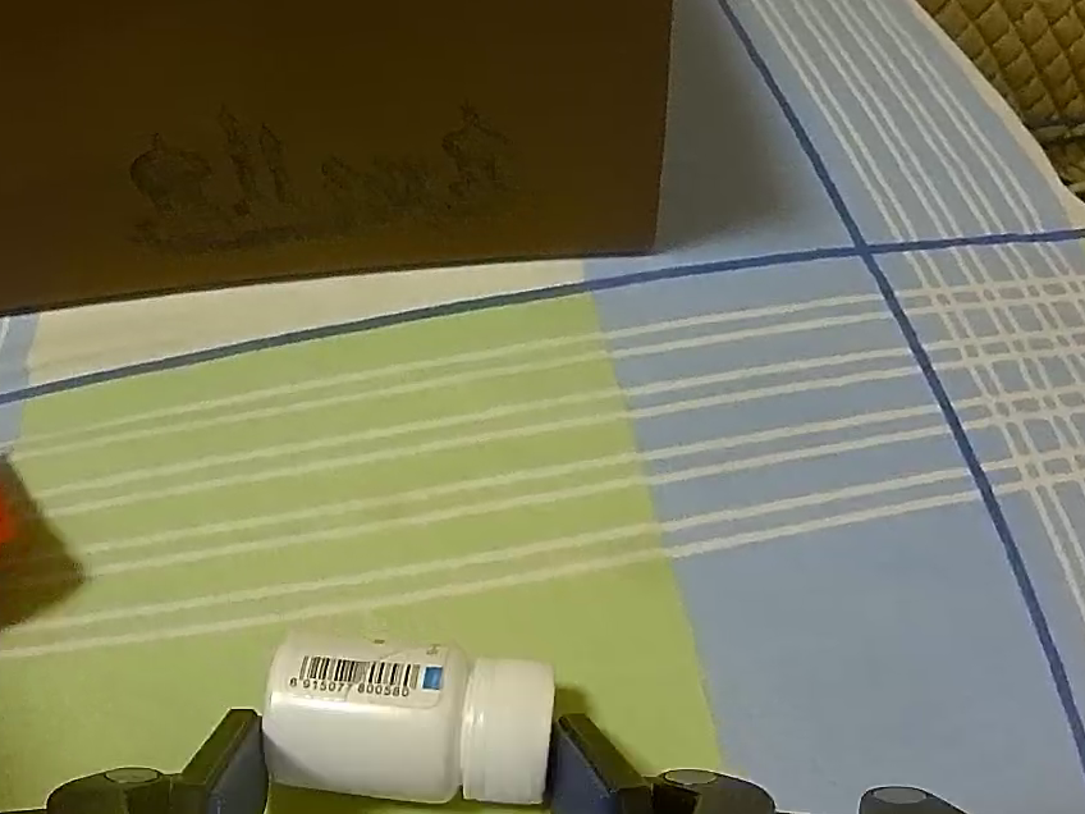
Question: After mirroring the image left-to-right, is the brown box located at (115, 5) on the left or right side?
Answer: right

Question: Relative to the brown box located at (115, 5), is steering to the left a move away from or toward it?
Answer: toward

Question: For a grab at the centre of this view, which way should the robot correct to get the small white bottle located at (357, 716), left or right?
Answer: left

